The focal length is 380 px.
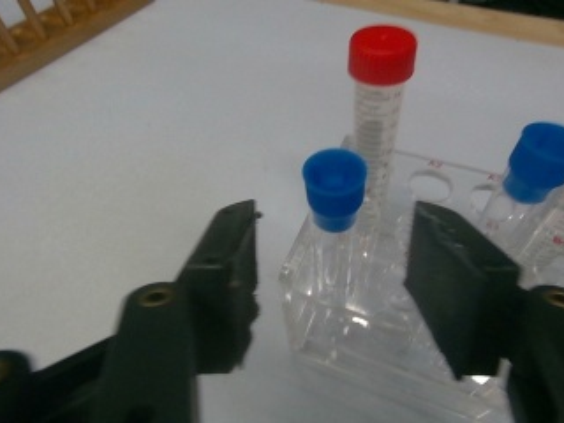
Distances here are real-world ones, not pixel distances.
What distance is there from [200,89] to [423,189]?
23.4 centimetres

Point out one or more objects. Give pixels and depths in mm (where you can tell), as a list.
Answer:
- short blue-capped tube (333, 189): 95 mm
- tall red-capped tube (381, 80): 117 mm
- wooden tube rack (20, 53): 355 mm
- clear plastic rack (363, 332)

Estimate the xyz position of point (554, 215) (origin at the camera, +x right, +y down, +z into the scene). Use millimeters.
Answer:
(94, 2, 129)

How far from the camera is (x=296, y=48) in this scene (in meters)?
0.36

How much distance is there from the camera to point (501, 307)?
0.07 metres

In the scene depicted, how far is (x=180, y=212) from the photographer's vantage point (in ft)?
0.80

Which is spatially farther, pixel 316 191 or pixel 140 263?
pixel 140 263

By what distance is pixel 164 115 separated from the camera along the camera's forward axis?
12.10 inches

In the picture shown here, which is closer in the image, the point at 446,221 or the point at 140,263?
the point at 446,221

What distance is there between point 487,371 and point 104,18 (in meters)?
0.46

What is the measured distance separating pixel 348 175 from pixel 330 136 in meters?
0.19

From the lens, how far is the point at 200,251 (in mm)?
80

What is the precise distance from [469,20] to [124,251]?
1.367ft

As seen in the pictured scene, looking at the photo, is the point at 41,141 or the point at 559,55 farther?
the point at 559,55

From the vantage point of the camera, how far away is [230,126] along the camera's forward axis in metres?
0.29

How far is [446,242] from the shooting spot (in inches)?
3.14

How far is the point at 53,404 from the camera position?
0.06 metres

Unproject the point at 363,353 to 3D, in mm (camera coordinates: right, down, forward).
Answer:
(36, 62, 167)
